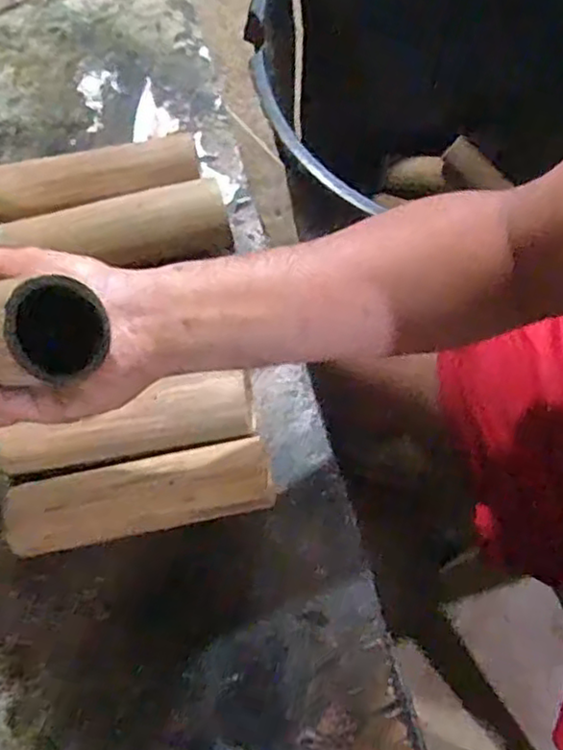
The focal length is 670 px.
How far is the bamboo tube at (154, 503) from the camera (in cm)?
47.3
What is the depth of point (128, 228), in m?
0.521
